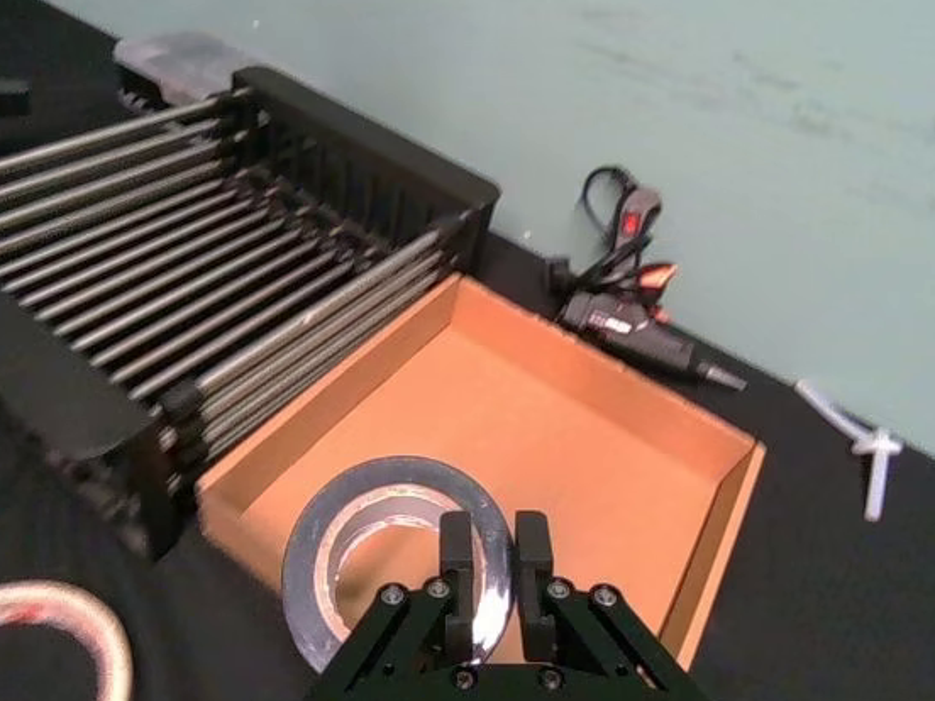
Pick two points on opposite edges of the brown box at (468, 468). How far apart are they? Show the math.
True size: about 20.9 cm
Endpoints: (289, 406), (728, 559)
Apparent size = sqrt((728 - 289)^2 + (559 - 406)^2) = 465 px
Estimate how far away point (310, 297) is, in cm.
42.2
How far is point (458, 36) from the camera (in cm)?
46.6
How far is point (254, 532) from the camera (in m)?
0.265
